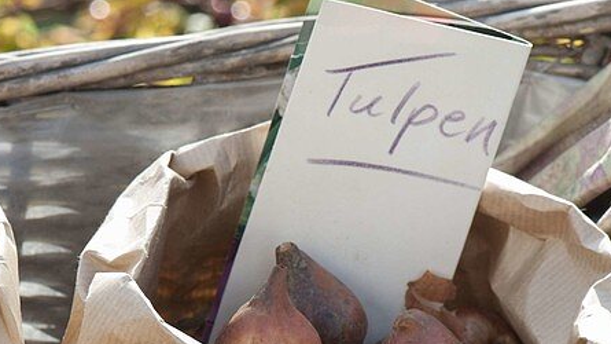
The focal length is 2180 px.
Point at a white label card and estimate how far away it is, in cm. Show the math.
Position in the image: (379, 154)
Edges: (213, 336), (457, 28)
Size in pixels = √((457 − 213)² + (336 − 28)²) = 393 px
Real size ≈ 13.8 cm
Distance from the camera = focal length × real size / size in pixels = 2180 × 13.8 / 393 = 76.5 cm
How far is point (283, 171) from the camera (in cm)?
76.6
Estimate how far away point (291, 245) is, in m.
0.754
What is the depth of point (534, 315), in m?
0.773
